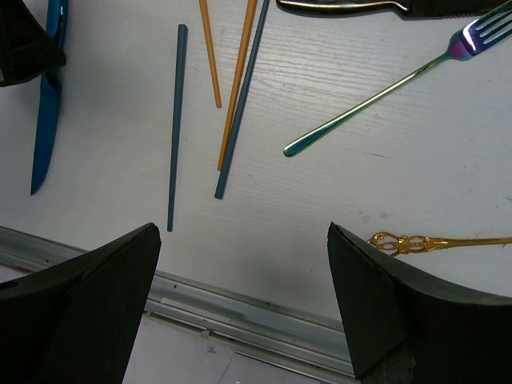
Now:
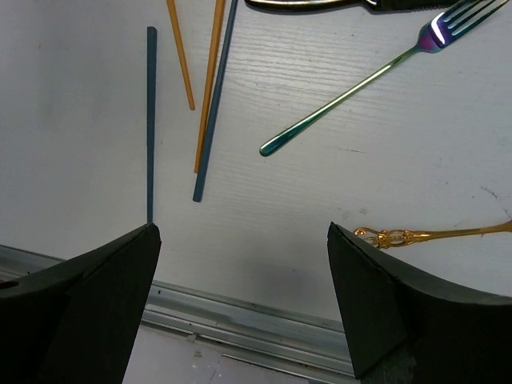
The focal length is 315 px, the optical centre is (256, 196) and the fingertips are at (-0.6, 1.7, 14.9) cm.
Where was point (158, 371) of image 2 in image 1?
[170, 365]
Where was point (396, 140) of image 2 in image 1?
[421, 146]
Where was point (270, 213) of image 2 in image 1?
[290, 213]
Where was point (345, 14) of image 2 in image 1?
[375, 18]
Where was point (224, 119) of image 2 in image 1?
[249, 118]
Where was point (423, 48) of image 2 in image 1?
[453, 55]
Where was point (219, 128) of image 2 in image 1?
[244, 127]
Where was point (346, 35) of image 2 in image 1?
[376, 40]
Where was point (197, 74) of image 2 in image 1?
[225, 72]
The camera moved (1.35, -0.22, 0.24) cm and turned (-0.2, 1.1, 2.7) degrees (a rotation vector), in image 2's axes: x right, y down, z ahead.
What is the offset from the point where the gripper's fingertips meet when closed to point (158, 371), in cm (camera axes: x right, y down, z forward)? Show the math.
In image 1: (170, 365)
Lens distortion: small
With the camera's turn undone = (170, 365) rotated by (0.2, -1.1, -2.7) degrees = (172, 368)
Parallax in x = 172 − 158 = 14 px
Pixels from centre = 172 − 256 = -84 px
Depth = (focal length × move right − pixels from centre × move ahead) ÷ parallax = (315 × 1.35 − (-84) × 0.24) ÷ 14 = (425.25 − (-20.16)) ÷ 14 = 445.41 ÷ 14 = 31.8 cm
Right of the camera ≈ -10.1 cm
Down from the camera ≈ 17.9 cm
Offset = (right, down, depth) − fingertips = (-10.1, 17.9, 31.8) − (-0.6, 1.7, 14.9) = (-9.5, 16.2, 16.9) cm
Between the fingers? no
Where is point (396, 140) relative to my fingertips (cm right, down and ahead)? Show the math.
In image 1: (421, 146)
Lens distortion: small
With the camera's turn undone = (421, 146) rotated by (0.2, -1.1, -2.7) degrees = (411, 138)
Parallax in x = 411 − 396 = 15 px
Pixels from centre = 411 − 256 = 155 px
Depth = (focal length × move right − pixels from centre × move ahead) ÷ parallax = (315 × 1.35 − 155 × 0.24) ÷ 15 = (425.25 − 37.2) ÷ 15 = 388.05 ÷ 15 = 25.9 cm
Right of the camera = (x − centre x) × depth ÷ focal length = (396 − 256) × 25.9 ÷ 315 = 11.5 cm
Down from the camera = (y − centre y) × depth ÷ focal length = (140 − 196) × 25.9 ÷ 315 = -4.6 cm
Offset = (right, down, depth) − fingertips = (11.5, -4.6, 25.9) − (-0.6, 1.7, 14.9) = (12.1, -6.3, 11.0) cm
Between the fingers? no
